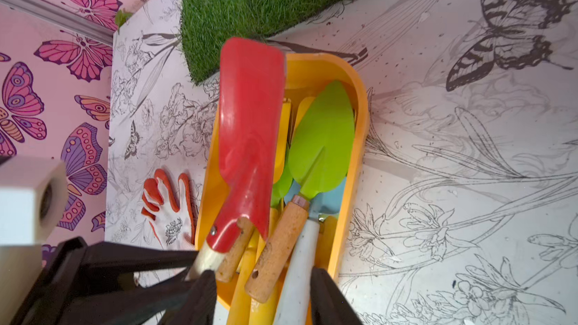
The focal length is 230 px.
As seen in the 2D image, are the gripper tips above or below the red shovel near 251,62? below
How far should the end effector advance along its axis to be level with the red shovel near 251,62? 6.7 centimetres
